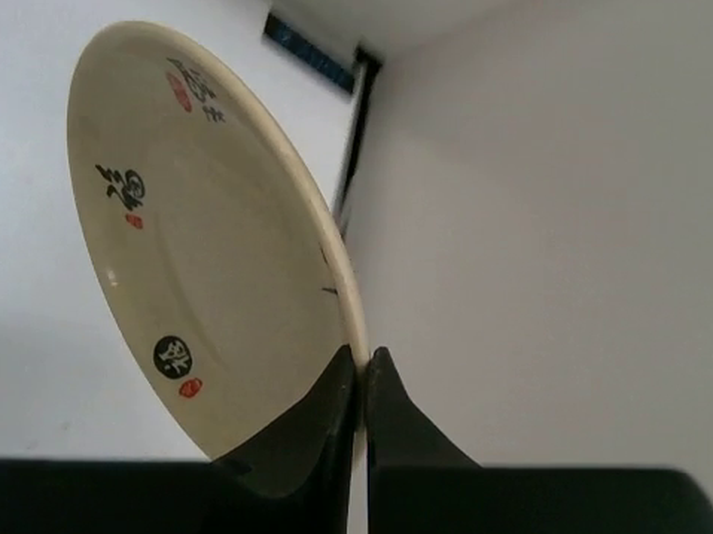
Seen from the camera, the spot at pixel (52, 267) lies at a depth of 0.396 m.
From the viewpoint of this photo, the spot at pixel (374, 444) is 0.083 m away.
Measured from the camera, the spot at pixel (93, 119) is 0.200 m away.
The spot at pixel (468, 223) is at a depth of 0.479 m.
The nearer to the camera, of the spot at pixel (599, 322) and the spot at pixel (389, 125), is the spot at pixel (599, 322).
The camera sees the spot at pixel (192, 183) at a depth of 0.189 m.
